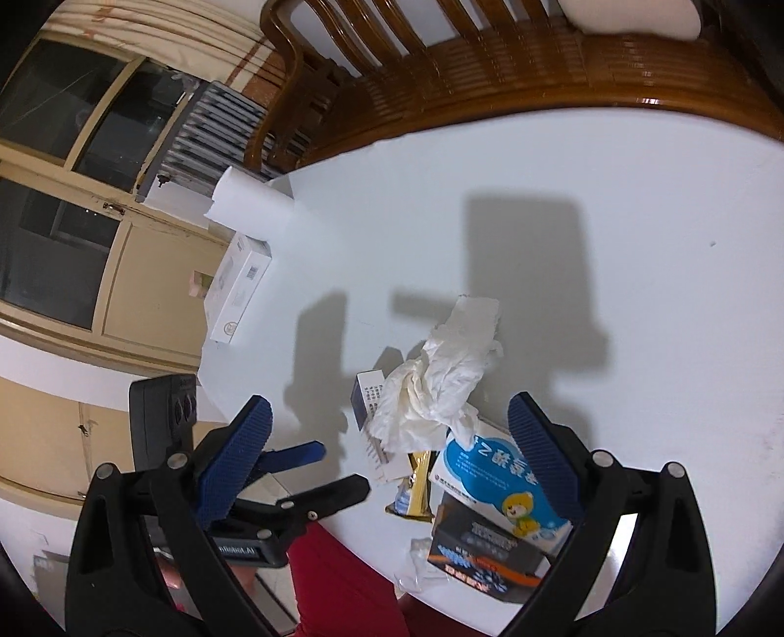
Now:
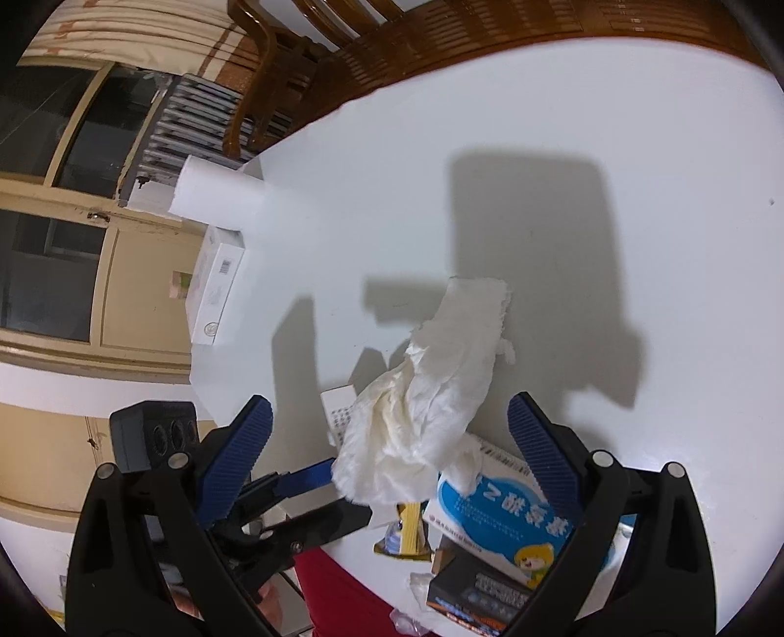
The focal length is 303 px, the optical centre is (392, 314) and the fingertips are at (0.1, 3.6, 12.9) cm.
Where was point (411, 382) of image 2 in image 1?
[429, 366]
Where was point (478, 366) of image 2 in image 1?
[477, 357]
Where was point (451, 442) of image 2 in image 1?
[458, 404]
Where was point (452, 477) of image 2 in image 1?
[457, 430]
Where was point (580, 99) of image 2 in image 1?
[572, 157]
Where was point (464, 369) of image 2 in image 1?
[467, 358]
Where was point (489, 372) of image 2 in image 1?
[485, 361]
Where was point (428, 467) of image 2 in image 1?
[442, 424]
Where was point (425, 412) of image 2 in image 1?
[440, 383]
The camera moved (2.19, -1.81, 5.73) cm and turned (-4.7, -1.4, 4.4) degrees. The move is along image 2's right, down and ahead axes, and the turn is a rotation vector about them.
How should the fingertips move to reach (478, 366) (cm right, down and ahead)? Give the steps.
In image 1: (477, 357)
Lens distortion: small
Without the rotation = (477, 357) rotated by (4.7, 1.4, -4.4) degrees = (486, 325)
Parallax in y = 325 - 366 = -41 px
Pixels from centre = 325 - 314 = 11 px
Depth = (focal length · move down - pixels from centre · move ahead) / parallax = (303 · (-1.81) - 11 · 5.73) / (-41) = (-548.43 - 63.03) / (-41) = -611.46 / (-41) = 14.9 cm
Right of the camera ≈ 4.4 cm
Down from the camera ≈ 2.6 cm
Offset = (right, down, depth) - fingertips = (4.4, 2.6, 14.9) - (0.1, 3.6, 12.9) = (4.3, -1.0, 2.0) cm
Between the fingers? no
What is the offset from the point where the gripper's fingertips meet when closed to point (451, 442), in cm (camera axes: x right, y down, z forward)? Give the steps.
In image 1: (458, 404)
Lens distortion: small
Without the rotation = (458, 404) rotated by (4.7, 1.4, -4.4) degrees = (470, 373)
Parallax in y = 373 - 442 = -69 px
Pixels from centre = 373 - 314 = 59 px
Depth = (focal length · move down - pixels from centre · move ahead) / parallax = (303 · (-1.81) - 59 · 5.73) / (-69) = (-548.43 - 338.07) / (-69) = -886.5 / (-69) = 12.8 cm
Right of the camera ≈ 2.7 cm
Down from the camera ≈ 5.8 cm
Offset = (right, down, depth) - fingertips = (2.7, 5.8, 12.8) - (0.1, 3.6, 12.9) = (2.6, 2.2, -0.1) cm
Between the fingers? no
